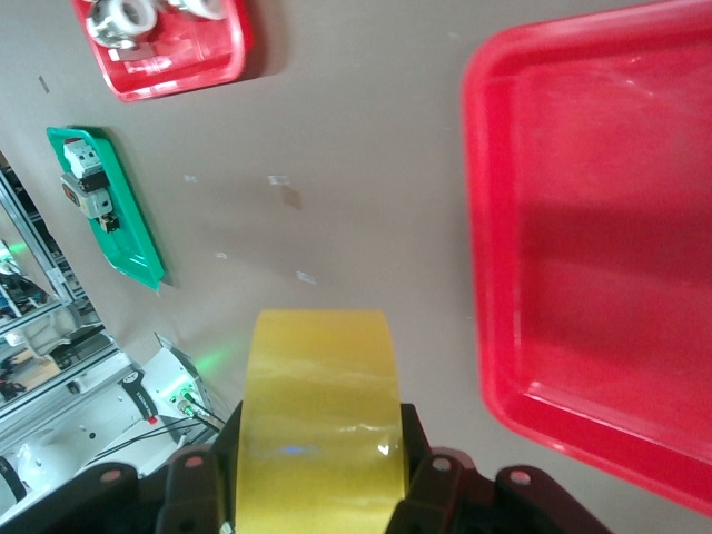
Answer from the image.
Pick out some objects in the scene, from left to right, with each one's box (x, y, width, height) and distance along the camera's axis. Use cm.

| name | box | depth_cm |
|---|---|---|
| green plastic tray | [47, 128, 118, 162] | 97.6 |
| red plastic tray | [71, 0, 180, 102] | 49.0 |
| red plastic tray | [464, 0, 248, 515] | 26.9 |

